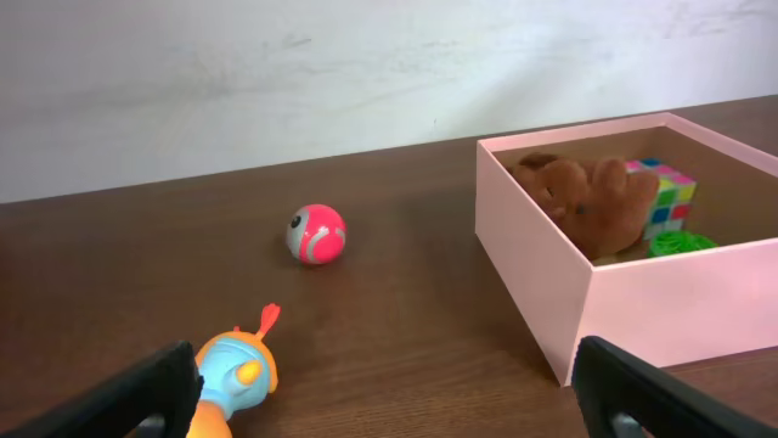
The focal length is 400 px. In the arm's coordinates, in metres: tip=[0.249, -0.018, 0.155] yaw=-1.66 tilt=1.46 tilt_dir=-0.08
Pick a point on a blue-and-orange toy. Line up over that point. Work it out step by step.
Blue-and-orange toy: pixel (231, 377)
Going straight down, the gripper lands: below the image
Gap right in the image: about -0.110 m
Gap up in the image: about 0.089 m
Image right, in the arm's axes = (cos(yaw), sin(yaw)) = (cos(-1.66), sin(-1.66)) = (-0.089, -0.996)
Image up, in the arm's axes = (-sin(yaw), cos(yaw)) = (0.996, -0.089)
Move = gap right * image right + gap up * image up = -0.110 * (-0.089, -0.996) + 0.089 * (0.996, -0.089) = (0.098, 0.102) m
Goal = tip + move = (0.249, -0.018) + (0.098, 0.102) = (0.347, 0.084) m
Length of the move = sqrt(0.098^2 + 0.102^2) = 0.141 m
Lined up to begin with (within 0.02 m)? 0.141 >= 0.02, so no
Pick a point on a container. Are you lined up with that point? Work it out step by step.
Container: pixel (632, 303)
Going straight down, the gripper lands: below the image
Gap right in the image: about 0.129 m
Gap up in the image: about 0.102 m
Image right, in the arm's axes = (cos(yaw), sin(yaw)) = (cos(-1.66), sin(-1.66)) = (-0.089, -0.996)
Image up, in the arm's axes = (-sin(yaw), cos(yaw)) = (0.996, -0.089)
Move = gap right * image right + gap up * image up = 0.129 * (-0.089, -0.996) + 0.102 * (0.996, -0.089) = (0.090, -0.138) m
Goal = tip + move = (0.249, -0.018) + (0.090, -0.138) = (0.339, -0.156) m
Length of the move = sqrt(0.090^2 + (-0.138)^2) = 0.165 m
Lined up (within 0.02 m)? 0.165 >= 0.02, so no
